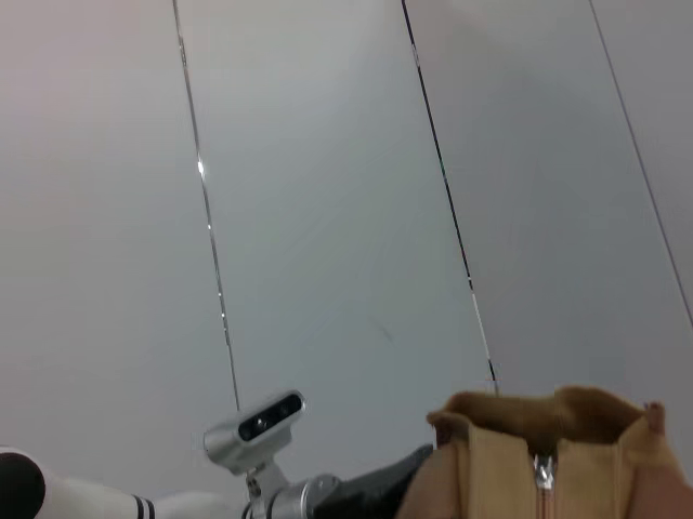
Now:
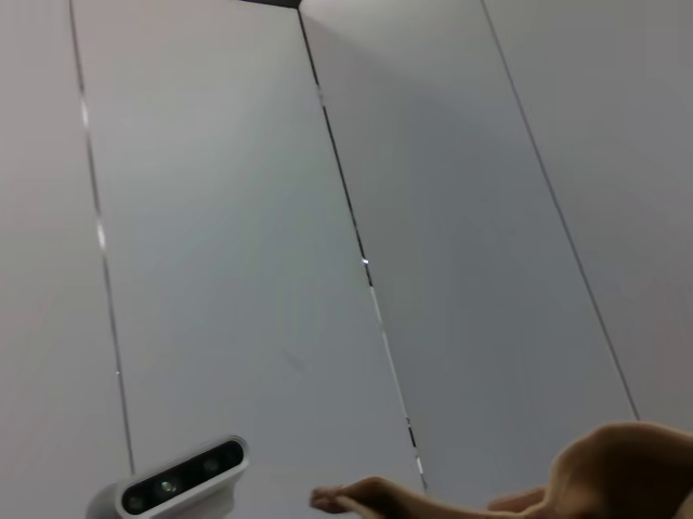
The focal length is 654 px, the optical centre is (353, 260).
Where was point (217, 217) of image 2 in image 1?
[312, 191]
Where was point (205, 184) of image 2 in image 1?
[301, 157]
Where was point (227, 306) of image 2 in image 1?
[322, 278]
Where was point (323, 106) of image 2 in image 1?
[418, 67]
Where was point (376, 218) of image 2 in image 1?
[469, 187]
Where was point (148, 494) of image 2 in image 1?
moved
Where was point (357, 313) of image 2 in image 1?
[448, 282]
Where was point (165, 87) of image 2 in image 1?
[262, 60]
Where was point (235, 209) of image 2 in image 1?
[329, 181]
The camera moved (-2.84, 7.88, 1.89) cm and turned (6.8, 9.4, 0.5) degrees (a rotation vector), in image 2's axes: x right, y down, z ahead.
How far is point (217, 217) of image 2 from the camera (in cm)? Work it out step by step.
Same point in image 1: (312, 191)
Lens distortion: small
With the camera's turn undone = (312, 191) rotated by (-6.8, -9.4, -0.5) degrees = (202, 269)
Parallax in y = 269 - 217 = 52 px
Pixels from centre = 269 - 260 = 9 px
Depth = (focal length * move down - pixels from centre * move ahead) / parallax = (654 * 7.88 - 9 * 1.89) / 52 = (5153.52 - 17.01) / 52 = 5136.51 / 52 = 98.8 cm
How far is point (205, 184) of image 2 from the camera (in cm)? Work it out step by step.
Same point in image 1: (301, 157)
Lens distortion: small
With the camera's turn undone = (301, 157) rotated by (-6.8, -9.4, -0.5) degrees = (191, 235)
Parallax in y = 235 - 184 = 51 px
Pixels from centre = 235 - 260 = -25 px
Depth = (focal length * move down - pixels from centre * move ahead) / parallax = (654 * 7.88 - (-25) * 1.89) / 51 = (5153.52 - (-47.25)) / 51 = 5200.77 / 51 = 102.0 cm
